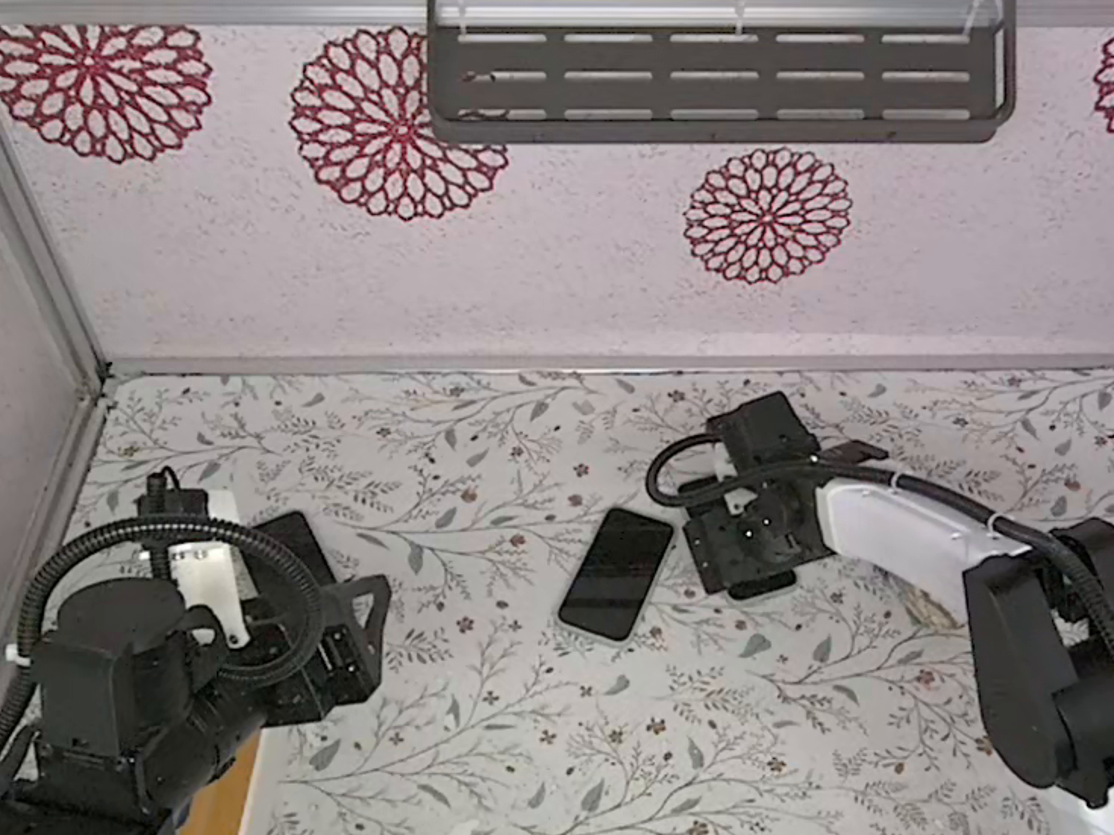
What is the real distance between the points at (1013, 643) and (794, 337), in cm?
71.9
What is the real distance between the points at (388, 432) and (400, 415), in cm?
2.2
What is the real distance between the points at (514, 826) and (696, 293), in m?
0.60
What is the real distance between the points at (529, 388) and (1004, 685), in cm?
70.4
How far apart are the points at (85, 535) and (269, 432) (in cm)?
70.3
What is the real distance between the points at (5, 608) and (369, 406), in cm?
40.5
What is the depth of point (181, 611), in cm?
52.7
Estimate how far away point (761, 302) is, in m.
1.24
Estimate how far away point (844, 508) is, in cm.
75.6
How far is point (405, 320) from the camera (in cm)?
123.9
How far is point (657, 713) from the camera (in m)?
0.98
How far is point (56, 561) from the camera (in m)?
0.49
